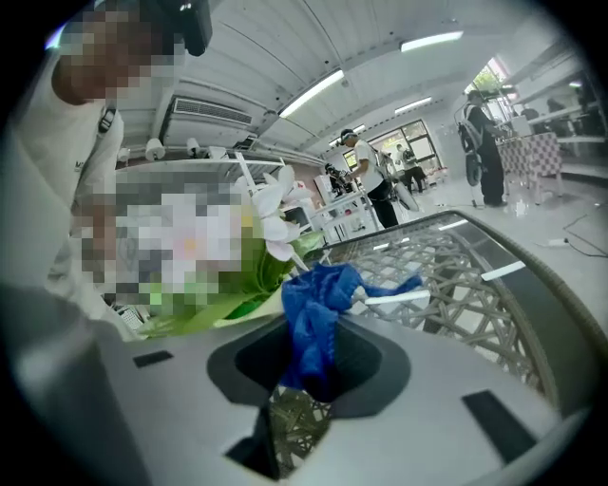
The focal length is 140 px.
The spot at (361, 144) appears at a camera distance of 130.1 cm.
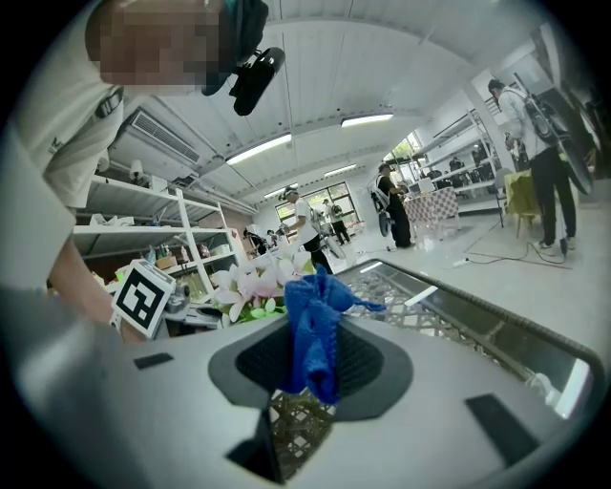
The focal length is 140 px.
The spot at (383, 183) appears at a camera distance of 206.2 cm.
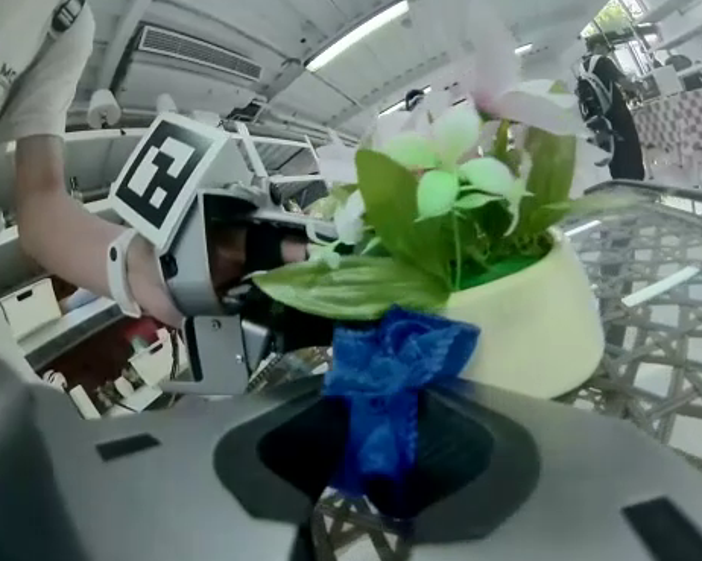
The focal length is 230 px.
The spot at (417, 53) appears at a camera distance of 249.6 cm.
